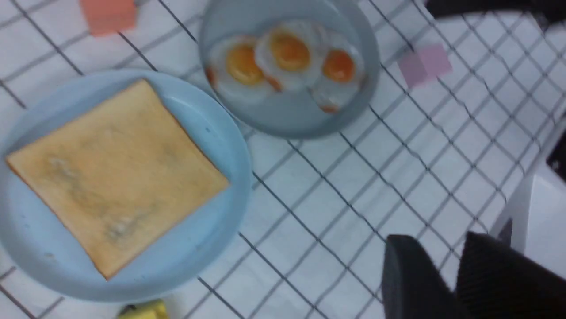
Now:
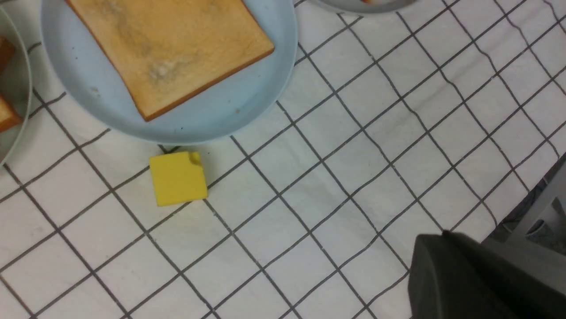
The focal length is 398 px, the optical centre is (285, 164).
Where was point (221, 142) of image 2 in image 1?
[186, 282]
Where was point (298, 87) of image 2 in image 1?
[255, 212]
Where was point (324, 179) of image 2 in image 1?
[288, 295]
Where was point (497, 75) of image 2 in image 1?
[428, 171]
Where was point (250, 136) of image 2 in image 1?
[214, 270]
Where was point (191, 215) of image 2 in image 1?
out of view
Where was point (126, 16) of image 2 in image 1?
[79, 179]
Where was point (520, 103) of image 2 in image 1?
[450, 192]
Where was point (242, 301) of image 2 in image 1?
out of view
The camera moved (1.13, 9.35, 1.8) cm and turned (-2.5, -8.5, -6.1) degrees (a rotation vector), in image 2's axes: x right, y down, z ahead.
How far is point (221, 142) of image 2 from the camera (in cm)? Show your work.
Same point in image 1: (186, 282)
Lens distortion: small
With the camera's turn undone = (186, 282) rotated by (2.5, 8.5, 6.1) degrees = (237, 253)
Shift in y = 253 - 142 = 111 px
Pixels from centre = 253 - 164 = 89 px
Depth = (focal length · move down - pixels from centre · move ahead) / shift = (398 · 9.35 - 89 · 1.8) / 111 = (3721.3 - 160.2) / 111 = 3561.1 / 111 = 32.1 cm
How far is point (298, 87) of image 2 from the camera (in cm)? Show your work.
Same point in image 1: (255, 212)
Lens distortion: small
With the camera's turn undone = (255, 212) rotated by (2.5, 8.5, 6.1) degrees = (310, 194)
Shift in y = 194 - 87 = 107 px
Pixels from centre = 194 - 164 = 30 px
Depth = (focal length · move down - pixels from centre · move ahead) / shift = (398 · 9.35 - 30 · 1.8) / 107 = (3721.3 - 54) / 107 = 3667.3 / 107 = 34.3 cm
